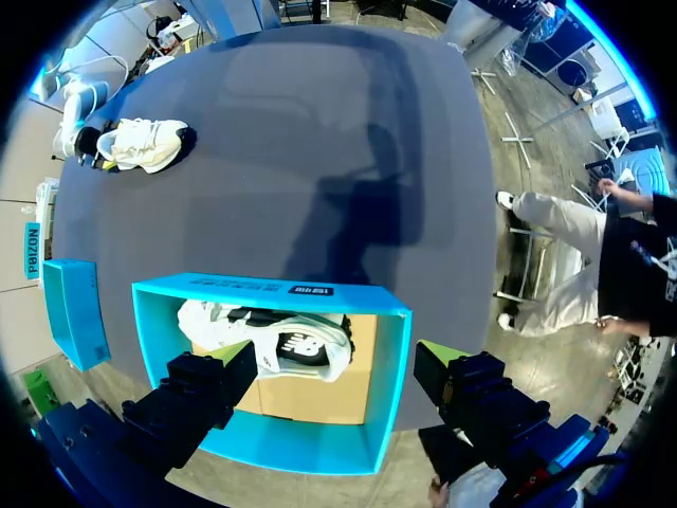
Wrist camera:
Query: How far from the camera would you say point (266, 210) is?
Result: Around 35.3 cm.
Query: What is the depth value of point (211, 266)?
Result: Around 35.7 cm.
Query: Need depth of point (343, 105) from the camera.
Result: Around 34.5 cm.
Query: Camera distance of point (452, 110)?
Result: Around 34.6 cm.
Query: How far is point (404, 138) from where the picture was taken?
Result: Around 34.9 cm.
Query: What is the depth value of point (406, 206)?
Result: Around 35.5 cm.
